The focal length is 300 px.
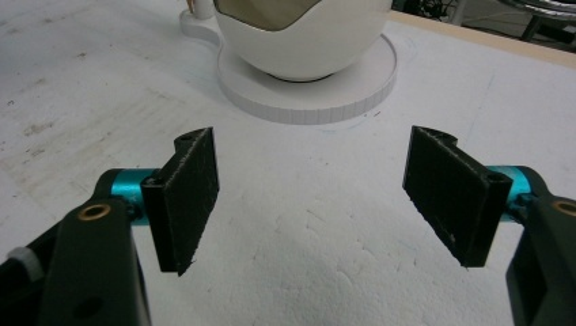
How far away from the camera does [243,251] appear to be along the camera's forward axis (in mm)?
166

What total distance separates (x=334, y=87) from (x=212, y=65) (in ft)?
0.419

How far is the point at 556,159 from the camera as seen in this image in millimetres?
202

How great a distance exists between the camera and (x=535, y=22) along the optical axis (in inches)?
32.78

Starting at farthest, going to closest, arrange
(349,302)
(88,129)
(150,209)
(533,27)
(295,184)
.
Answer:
(533,27)
(88,129)
(295,184)
(349,302)
(150,209)

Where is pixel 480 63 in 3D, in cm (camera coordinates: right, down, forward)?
(18.5, -9.6, 28.2)

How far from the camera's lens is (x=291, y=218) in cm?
17.9

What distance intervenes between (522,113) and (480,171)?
0.212 meters

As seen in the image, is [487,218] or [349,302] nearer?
[487,218]

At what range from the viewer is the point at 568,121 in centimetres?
22.5

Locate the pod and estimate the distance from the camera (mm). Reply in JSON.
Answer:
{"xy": [306, 46], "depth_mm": 197}

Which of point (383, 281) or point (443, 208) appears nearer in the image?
point (443, 208)

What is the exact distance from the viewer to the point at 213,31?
12.33 inches

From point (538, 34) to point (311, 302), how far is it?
80.11 inches

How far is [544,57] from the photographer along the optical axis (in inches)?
11.39

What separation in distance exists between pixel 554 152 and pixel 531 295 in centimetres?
19.7

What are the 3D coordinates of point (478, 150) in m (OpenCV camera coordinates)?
(0.137, -0.009, 0.210)

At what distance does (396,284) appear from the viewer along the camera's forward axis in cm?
15.2
